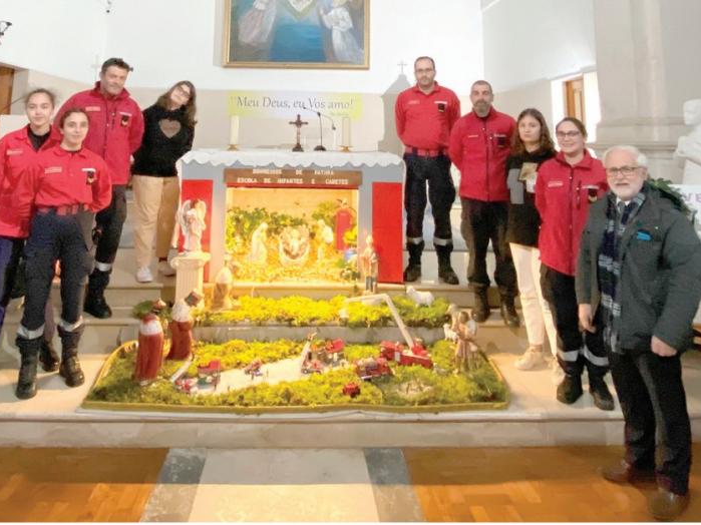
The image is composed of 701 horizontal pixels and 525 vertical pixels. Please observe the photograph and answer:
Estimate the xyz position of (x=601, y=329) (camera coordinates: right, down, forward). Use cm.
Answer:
(116, 31, 246)

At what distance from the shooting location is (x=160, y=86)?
637 centimetres

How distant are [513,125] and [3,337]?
3.59 metres

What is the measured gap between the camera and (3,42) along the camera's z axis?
5.15 metres

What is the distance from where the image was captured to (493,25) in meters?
6.32

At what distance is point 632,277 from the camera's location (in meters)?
2.00

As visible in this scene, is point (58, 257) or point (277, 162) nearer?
point (58, 257)

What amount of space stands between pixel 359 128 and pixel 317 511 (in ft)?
16.9

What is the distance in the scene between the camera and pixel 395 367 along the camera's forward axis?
3063mm

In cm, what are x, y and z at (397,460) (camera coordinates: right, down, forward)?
(22, 92, 246)

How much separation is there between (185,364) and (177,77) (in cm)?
452

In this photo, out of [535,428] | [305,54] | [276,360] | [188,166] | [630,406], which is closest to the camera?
[630,406]

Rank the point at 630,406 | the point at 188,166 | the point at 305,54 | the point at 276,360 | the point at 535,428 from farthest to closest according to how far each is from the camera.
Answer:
the point at 305,54 > the point at 188,166 > the point at 276,360 > the point at 535,428 > the point at 630,406

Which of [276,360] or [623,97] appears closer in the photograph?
[276,360]

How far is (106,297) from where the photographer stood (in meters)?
3.78

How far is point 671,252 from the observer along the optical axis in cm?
192

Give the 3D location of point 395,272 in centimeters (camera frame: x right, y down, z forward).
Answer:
(34, 7, 398)

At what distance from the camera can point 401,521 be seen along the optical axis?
2.02 meters

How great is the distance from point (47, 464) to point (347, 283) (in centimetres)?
219

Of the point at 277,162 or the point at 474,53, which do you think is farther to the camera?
the point at 474,53

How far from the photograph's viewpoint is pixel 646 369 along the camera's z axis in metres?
2.04

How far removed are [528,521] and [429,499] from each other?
0.38 m

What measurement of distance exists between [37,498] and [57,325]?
3.32 feet
